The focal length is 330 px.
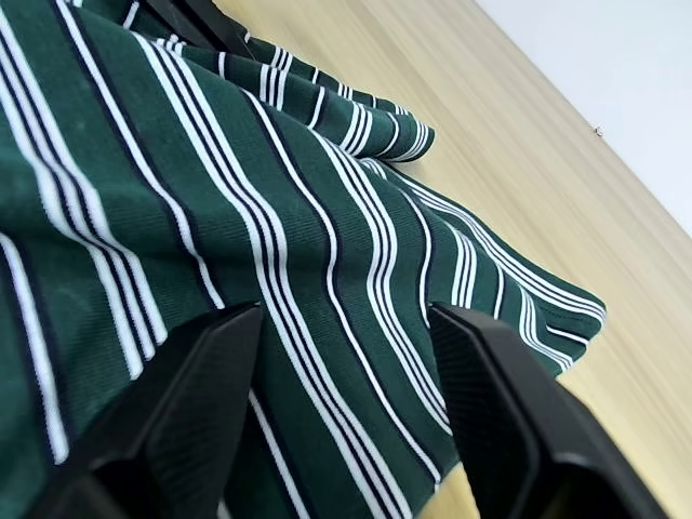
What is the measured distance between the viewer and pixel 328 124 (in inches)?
6.20

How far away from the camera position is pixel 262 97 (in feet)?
0.467

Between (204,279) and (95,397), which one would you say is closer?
(95,397)

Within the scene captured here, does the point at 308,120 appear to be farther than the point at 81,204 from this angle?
Yes

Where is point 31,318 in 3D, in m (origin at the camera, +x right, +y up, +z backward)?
(-0.068, -0.008, -0.071)

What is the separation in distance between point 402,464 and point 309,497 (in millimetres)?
30

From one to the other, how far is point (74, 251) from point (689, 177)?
2.450ft

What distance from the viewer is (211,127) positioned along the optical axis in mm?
101

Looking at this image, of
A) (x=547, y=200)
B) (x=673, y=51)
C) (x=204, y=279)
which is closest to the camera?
(x=204, y=279)

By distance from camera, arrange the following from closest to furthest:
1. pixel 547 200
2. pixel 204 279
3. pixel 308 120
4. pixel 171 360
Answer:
pixel 171 360 → pixel 204 279 → pixel 308 120 → pixel 547 200

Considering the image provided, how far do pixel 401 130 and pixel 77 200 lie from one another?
0.151 metres

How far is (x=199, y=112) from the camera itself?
0.100m

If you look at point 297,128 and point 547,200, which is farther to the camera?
point 547,200

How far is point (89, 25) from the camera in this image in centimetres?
8.9

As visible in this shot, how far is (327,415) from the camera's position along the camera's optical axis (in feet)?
0.315

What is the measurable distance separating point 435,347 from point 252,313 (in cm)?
5.2

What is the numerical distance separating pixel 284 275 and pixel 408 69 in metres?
0.258

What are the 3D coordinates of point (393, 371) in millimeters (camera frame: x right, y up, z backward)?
(16, -31, -112)

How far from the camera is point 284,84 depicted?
145 millimetres

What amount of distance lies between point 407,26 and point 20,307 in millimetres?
402

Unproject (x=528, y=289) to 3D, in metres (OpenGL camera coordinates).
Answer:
(0.098, -0.005, -0.177)

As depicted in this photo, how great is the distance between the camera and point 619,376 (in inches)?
7.36

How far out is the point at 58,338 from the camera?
0.237 feet
